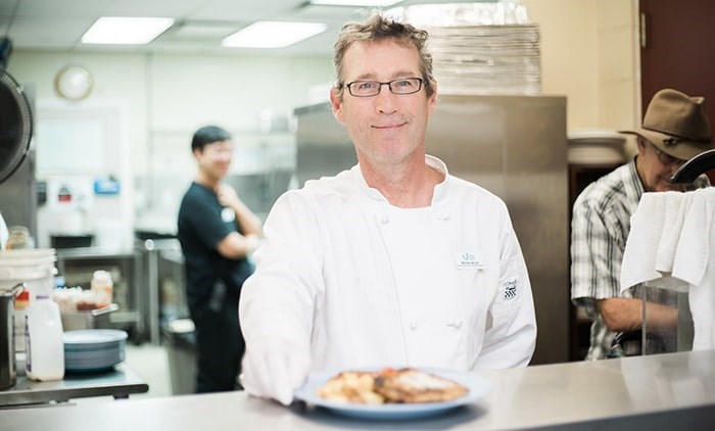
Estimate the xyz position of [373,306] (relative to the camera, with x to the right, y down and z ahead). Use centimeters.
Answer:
(4, 21, 210)

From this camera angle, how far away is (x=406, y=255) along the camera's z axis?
2.13 meters

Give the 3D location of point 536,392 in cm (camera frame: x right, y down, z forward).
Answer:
(26, 26, 132)

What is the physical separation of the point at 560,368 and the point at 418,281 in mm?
651

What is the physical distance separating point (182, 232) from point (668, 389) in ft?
13.1

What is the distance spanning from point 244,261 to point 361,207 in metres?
3.21

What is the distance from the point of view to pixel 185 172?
9.82 meters

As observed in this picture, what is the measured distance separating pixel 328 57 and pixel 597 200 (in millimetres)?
7436

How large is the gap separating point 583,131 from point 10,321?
236 centimetres

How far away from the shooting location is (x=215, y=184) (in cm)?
513

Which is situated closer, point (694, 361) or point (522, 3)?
point (694, 361)

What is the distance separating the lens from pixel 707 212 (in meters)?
1.94

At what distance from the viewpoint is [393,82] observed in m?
2.12

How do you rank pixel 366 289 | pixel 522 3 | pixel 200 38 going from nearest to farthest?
pixel 366 289
pixel 522 3
pixel 200 38

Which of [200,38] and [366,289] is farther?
[200,38]

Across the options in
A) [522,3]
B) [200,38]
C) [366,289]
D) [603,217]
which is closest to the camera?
[366,289]

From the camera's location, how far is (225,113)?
32.7ft

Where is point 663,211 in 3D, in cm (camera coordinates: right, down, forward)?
(70, -1, 208)

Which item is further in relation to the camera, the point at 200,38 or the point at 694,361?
the point at 200,38

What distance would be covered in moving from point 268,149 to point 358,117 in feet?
26.4

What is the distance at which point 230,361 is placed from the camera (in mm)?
5262

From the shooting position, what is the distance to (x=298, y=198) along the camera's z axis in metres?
2.16

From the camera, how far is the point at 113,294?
8.90 meters
